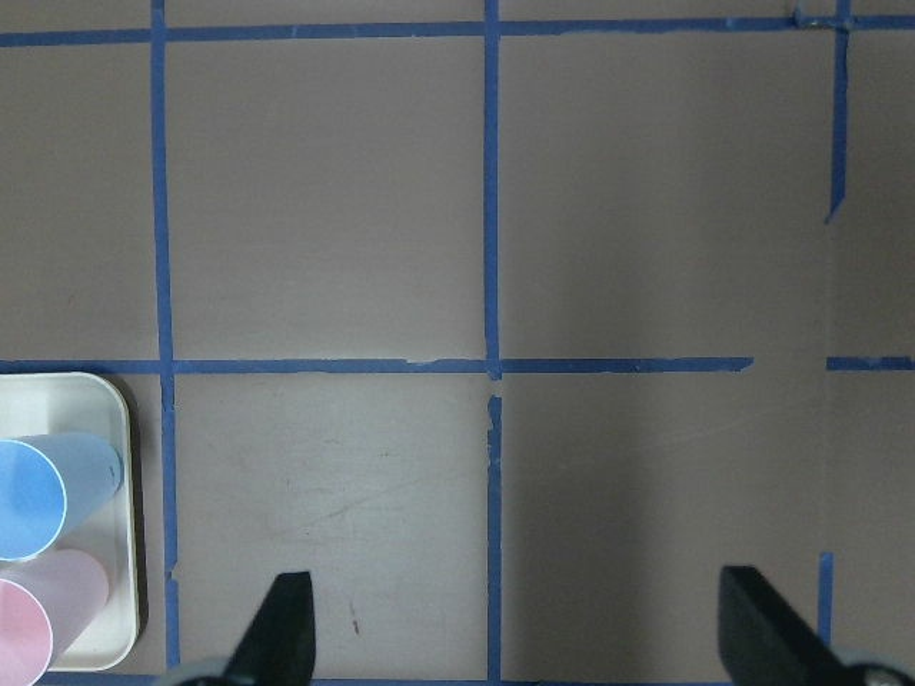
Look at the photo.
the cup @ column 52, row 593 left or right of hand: Left
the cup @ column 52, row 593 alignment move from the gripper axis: 11.1 inches left, 5.3 inches down
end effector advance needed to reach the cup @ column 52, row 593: 10.2 inches
